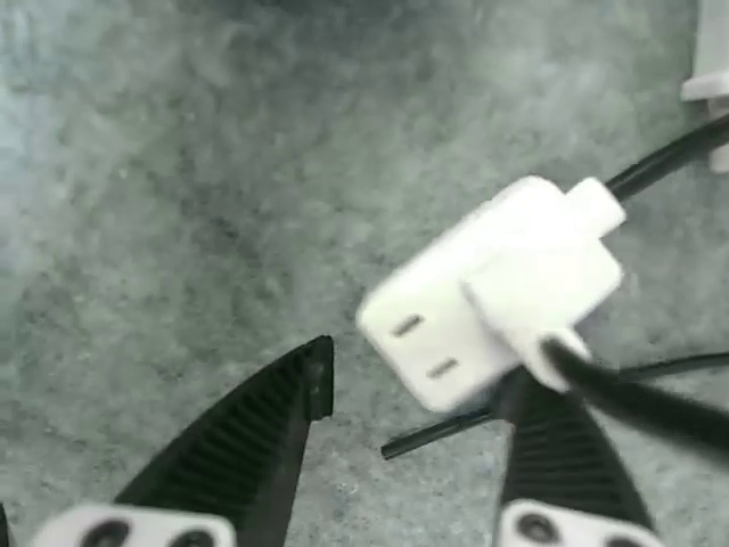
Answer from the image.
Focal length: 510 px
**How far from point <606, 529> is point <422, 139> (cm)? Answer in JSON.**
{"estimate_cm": 8.0}

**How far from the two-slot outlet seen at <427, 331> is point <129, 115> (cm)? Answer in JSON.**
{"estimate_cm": 8.0}

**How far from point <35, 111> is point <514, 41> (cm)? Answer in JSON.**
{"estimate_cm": 10.4}

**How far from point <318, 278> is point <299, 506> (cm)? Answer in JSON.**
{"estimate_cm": 7.0}

